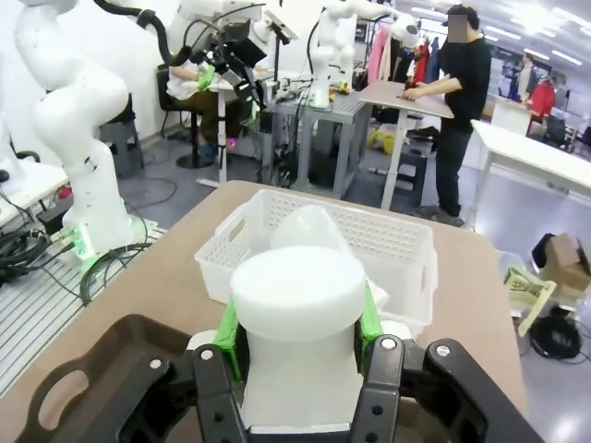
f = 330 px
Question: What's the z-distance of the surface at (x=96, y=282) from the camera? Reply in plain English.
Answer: The depth of the surface at (x=96, y=282) is 624 millimeters.

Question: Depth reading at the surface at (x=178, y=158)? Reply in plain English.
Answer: The surface at (x=178, y=158) has a depth from the camera of 3130 millimeters.

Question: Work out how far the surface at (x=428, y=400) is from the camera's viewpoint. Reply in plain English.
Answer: The surface at (x=428, y=400) has a depth from the camera of 94 millimeters.

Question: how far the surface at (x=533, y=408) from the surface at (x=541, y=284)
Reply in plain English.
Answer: The segment joining the surface at (x=533, y=408) and the surface at (x=541, y=284) has a length of 587 millimeters.

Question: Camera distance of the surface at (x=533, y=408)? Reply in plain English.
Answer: The surface at (x=533, y=408) sits 1080 millimeters from the camera.

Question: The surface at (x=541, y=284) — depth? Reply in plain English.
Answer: From the viewpoint of this photo, the surface at (x=541, y=284) is 1274 millimeters away.

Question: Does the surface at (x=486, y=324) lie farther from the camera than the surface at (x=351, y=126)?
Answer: No

